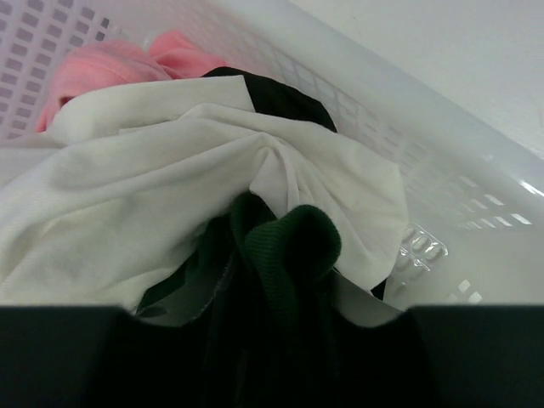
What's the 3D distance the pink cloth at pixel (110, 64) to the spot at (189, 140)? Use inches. Around 2.8 inches.
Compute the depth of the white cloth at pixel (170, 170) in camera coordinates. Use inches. Around 4.7 inches.
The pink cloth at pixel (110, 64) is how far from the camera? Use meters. Around 0.160 meters.
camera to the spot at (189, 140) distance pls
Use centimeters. Around 12.9 centimeters.
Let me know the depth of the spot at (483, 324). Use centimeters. Around 3.3 centimeters.
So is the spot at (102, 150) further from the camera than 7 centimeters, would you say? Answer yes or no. Yes.
